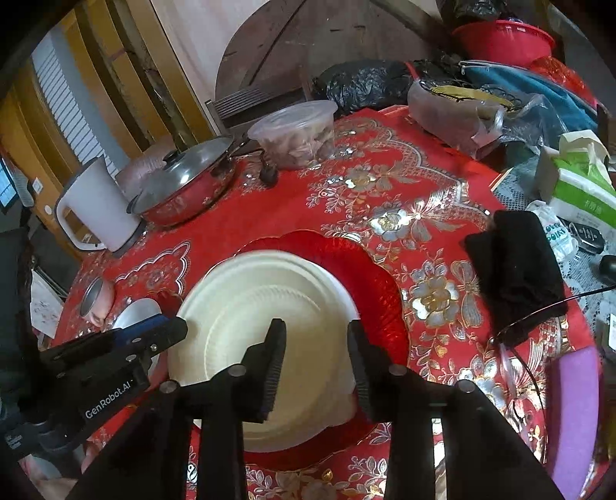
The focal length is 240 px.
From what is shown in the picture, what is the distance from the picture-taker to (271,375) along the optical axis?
82 millimetres

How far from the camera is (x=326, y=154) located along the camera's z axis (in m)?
0.396

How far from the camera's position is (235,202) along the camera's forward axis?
0.398m

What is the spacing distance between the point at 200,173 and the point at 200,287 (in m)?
0.253

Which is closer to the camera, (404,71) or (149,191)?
(149,191)

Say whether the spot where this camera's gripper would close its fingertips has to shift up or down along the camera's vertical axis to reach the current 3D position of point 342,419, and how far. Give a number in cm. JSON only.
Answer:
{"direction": "down", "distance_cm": 5.1}

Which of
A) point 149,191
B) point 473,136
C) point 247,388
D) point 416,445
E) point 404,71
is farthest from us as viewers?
point 404,71

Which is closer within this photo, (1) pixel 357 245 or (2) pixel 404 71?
(1) pixel 357 245

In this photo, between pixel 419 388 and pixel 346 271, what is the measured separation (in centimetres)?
12.2

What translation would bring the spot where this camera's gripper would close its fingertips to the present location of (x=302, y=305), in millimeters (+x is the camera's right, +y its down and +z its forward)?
(-9, -9, 28)

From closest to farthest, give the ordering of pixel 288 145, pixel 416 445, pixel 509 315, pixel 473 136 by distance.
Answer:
pixel 416 445, pixel 509 315, pixel 473 136, pixel 288 145

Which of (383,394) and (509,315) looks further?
(509,315)

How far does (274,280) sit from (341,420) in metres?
0.105

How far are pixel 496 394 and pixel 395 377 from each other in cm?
14.1

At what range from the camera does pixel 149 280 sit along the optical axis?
34.4cm

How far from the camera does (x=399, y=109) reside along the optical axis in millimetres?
502

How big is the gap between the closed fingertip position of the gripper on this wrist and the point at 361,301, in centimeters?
4.9

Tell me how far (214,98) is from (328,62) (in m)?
0.519

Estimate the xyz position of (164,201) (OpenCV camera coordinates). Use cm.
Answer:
(-25.6, -10.8, 33.7)

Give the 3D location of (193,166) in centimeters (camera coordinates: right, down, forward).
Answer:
(-28.6, -23.2, 47.4)

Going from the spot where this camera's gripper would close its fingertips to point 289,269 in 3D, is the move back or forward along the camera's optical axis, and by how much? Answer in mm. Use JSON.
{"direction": "forward", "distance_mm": 33}

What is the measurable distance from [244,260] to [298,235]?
66 millimetres

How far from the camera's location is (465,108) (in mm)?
227

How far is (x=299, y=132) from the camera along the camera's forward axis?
33.7 centimetres

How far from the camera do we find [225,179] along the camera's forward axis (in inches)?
16.31

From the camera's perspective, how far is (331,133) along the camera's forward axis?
0.375m

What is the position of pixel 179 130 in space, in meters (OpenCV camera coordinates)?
(-0.621, -0.623, 0.836)
